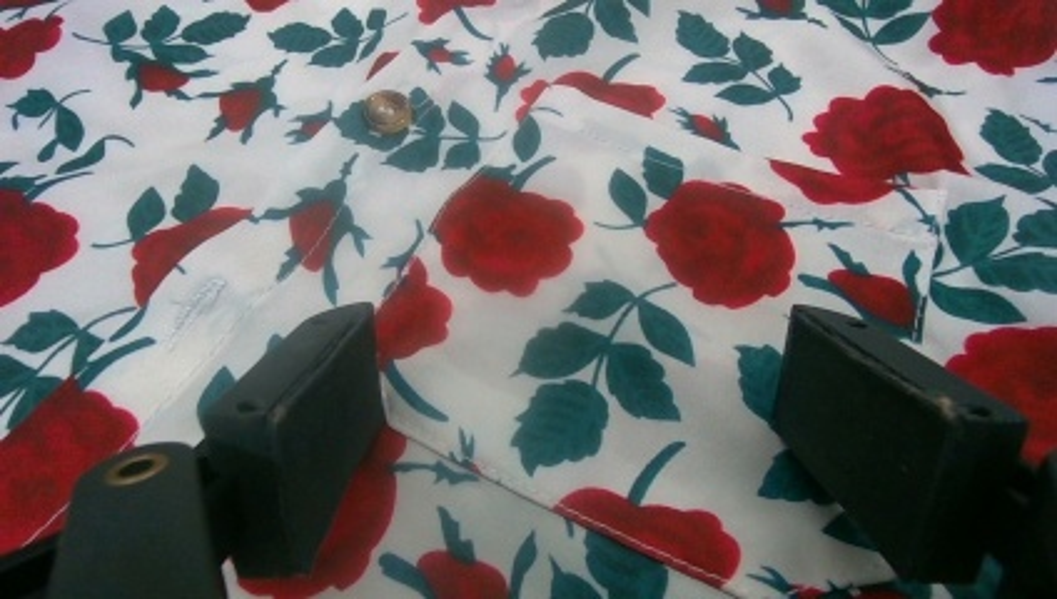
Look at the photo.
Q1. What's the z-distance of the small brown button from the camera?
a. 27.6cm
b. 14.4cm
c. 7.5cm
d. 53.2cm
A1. b

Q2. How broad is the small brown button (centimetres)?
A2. 1.2cm

